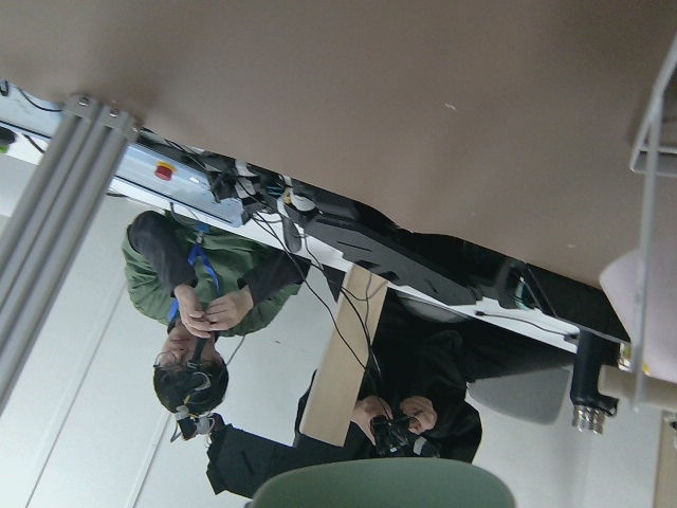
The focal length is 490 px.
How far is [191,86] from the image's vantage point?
1.413 feet

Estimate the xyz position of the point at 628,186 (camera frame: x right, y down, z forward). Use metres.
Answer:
(0.223, -0.054, 0.378)

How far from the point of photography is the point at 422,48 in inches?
12.10

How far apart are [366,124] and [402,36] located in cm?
10.6

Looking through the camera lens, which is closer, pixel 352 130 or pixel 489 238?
pixel 352 130

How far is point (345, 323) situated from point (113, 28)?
845 mm

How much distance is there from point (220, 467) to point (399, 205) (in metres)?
0.765

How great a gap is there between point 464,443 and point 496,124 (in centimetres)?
132.9

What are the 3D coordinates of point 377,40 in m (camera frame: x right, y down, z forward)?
(0.024, -0.138, 0.313)

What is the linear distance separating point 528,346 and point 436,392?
295mm

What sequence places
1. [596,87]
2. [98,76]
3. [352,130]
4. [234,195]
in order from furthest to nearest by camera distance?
1. [234,195]
2. [98,76]
3. [352,130]
4. [596,87]

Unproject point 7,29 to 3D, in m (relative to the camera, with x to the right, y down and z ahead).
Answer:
(-0.293, -0.202, 0.432)

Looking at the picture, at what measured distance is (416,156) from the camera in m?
0.428

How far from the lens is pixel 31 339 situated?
46.4 centimetres

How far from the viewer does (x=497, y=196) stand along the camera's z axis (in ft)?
1.480

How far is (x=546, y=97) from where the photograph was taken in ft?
1.038

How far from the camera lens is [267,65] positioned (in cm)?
37.0

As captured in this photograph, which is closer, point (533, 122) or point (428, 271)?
point (533, 122)

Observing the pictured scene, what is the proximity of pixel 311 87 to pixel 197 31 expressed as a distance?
0.298ft

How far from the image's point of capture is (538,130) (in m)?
0.349

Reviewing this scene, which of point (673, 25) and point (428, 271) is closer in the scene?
point (673, 25)

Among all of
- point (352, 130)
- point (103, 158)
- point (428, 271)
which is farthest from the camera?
point (428, 271)

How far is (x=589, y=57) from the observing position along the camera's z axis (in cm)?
27.7
